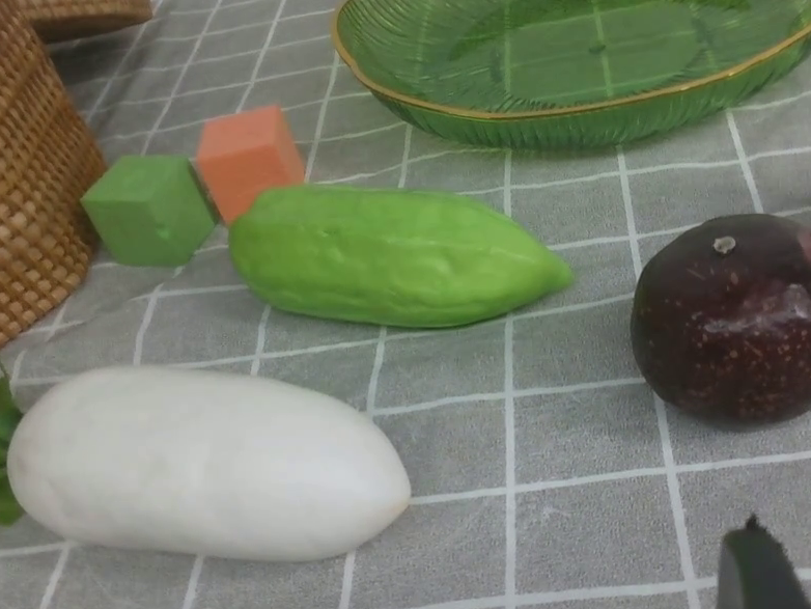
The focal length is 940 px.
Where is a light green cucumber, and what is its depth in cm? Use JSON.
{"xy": [398, 257], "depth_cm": 31.4}
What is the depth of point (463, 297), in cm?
31.8
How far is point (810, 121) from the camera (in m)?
0.393
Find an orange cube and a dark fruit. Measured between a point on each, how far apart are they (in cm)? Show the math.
Orange cube: at (246, 159), depth ~ 40.2 cm
Dark fruit: at (744, 311), depth ~ 25.3 cm
Gap across the image ~ 18.8 cm
Depth gap = 40.2 - 25.3 = 14.9 cm
Distance = sqrt(gap across the image**2 + depth gap**2) = sqrt(18.8**2 + 14.9**2) = 24.0 cm
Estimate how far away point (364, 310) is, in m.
0.332
